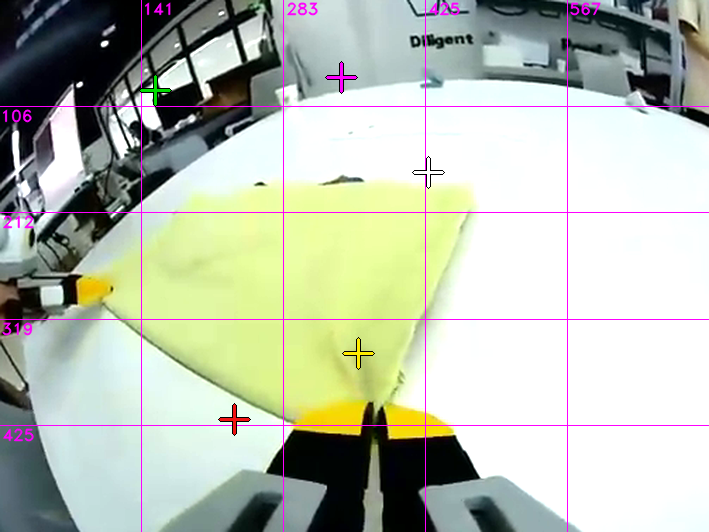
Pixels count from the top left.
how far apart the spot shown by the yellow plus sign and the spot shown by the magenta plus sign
2.603 metres

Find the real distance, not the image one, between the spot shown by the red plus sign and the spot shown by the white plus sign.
0.278 metres

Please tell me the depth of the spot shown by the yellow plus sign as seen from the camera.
0.141 metres

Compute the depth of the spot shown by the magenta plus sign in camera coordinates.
2.154 metres

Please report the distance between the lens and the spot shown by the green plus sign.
3.616 metres

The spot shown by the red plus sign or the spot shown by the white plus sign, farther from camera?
the spot shown by the white plus sign

